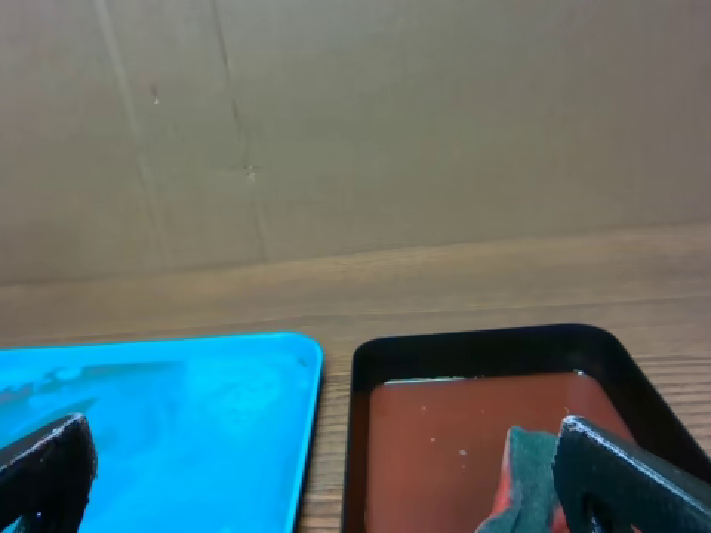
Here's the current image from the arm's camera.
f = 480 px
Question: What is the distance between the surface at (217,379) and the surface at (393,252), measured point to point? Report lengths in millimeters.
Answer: About 296 millimeters.

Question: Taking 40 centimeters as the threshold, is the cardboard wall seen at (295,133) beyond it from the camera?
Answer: Yes.

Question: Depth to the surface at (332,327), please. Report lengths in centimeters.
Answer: About 48.3 centimeters.

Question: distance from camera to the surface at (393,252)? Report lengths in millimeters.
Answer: About 631 millimeters.

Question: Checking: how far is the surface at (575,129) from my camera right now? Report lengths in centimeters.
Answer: About 56.5 centimeters.

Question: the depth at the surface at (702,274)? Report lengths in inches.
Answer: About 19.3 inches.

